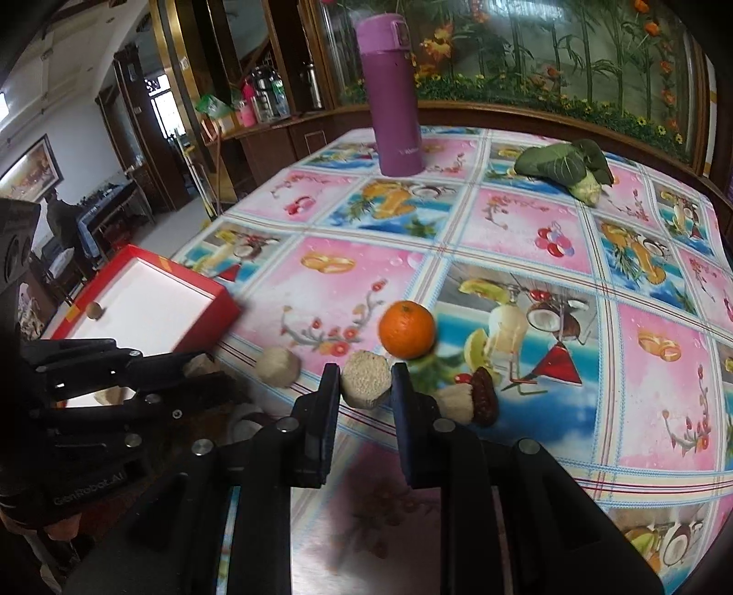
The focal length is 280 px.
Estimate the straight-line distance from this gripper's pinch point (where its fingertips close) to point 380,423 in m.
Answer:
0.031

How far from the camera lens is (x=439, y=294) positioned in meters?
0.195

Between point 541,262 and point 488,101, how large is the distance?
3.654 ft

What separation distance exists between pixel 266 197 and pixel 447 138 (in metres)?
0.307

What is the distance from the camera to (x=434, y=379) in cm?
15.2

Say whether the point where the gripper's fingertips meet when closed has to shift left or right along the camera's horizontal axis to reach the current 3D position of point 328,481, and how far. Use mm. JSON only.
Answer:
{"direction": "left", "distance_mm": 18}

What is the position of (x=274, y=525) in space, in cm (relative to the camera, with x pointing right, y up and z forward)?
(-1.8, -4.6, 4.3)

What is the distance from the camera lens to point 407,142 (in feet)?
1.035

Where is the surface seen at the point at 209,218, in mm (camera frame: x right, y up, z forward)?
(-1315, 722, 2092)

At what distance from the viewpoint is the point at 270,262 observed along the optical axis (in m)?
0.262

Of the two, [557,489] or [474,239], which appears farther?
[474,239]

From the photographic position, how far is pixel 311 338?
0.621 ft

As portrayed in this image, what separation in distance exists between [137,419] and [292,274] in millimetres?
182

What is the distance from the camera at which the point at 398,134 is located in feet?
1.015

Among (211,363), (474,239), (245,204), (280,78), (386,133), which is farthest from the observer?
(280,78)

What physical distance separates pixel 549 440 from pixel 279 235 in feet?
0.988

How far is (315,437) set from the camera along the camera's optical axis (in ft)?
0.246

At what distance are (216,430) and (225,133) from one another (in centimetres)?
194.7

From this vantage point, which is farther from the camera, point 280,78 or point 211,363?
point 280,78

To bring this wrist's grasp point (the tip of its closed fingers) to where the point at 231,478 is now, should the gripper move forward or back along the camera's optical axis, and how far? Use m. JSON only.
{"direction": "back", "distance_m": 0.066}

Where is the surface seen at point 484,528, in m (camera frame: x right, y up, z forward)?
(0.025, -0.047, 0.040)

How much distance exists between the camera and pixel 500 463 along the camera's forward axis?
6.4 centimetres

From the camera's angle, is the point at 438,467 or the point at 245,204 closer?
the point at 438,467

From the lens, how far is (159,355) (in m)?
0.120

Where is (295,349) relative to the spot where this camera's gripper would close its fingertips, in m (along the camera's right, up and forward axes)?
(-0.047, 0.004, 0.056)

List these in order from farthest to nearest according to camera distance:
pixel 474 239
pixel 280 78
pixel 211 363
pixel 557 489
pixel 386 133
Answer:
pixel 280 78, pixel 386 133, pixel 474 239, pixel 211 363, pixel 557 489

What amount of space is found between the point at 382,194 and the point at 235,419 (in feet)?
0.923
